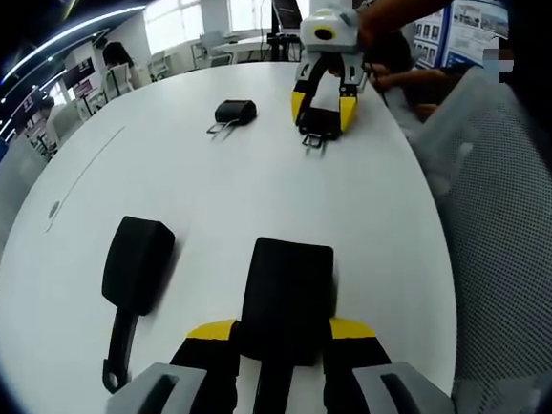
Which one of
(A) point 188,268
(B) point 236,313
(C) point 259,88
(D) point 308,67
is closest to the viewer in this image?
(B) point 236,313

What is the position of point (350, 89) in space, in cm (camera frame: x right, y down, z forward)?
(9.6, -15.6, 21.9)

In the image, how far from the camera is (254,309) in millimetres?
96

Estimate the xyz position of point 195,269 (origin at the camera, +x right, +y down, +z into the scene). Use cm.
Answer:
(-6.2, 4.7, 14.1)

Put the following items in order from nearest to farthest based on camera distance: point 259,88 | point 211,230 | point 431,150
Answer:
point 211,230 → point 431,150 → point 259,88

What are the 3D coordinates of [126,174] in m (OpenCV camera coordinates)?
(-0.211, -0.051, 0.226)

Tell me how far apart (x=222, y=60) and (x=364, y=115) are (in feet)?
7.198

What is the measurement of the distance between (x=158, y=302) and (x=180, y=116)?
0.322 meters

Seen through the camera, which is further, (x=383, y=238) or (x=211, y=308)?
(x=383, y=238)

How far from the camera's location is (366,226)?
0.516 feet

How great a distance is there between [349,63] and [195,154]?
0.797 feet

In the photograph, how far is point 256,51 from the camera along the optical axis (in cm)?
188.3

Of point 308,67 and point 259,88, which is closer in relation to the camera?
point 308,67

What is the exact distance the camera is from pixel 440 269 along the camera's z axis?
126mm

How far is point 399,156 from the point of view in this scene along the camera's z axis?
0.711 ft

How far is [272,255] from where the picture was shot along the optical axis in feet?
0.367

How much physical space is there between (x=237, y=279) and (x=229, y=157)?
0.141 m

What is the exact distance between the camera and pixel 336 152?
0.220 m

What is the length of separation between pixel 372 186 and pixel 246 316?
165 millimetres

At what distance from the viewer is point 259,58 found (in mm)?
1992

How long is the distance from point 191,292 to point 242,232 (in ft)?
0.205

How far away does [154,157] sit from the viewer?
240mm

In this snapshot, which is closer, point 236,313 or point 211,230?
point 236,313
